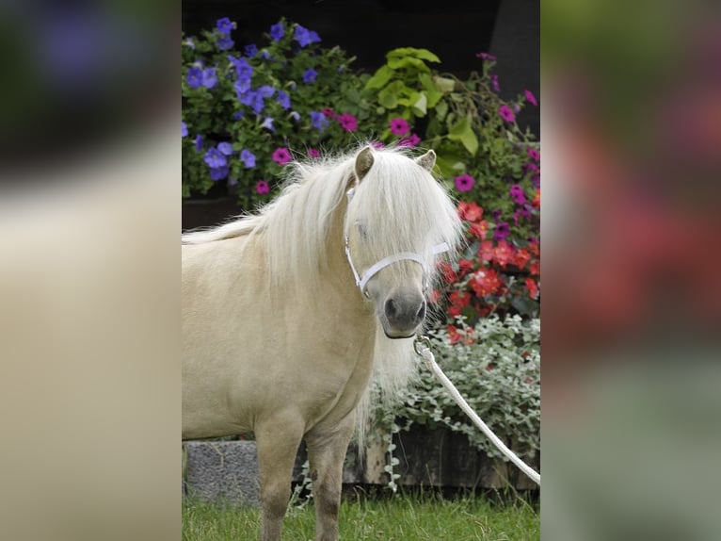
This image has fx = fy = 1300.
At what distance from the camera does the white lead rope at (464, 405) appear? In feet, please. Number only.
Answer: 9.1
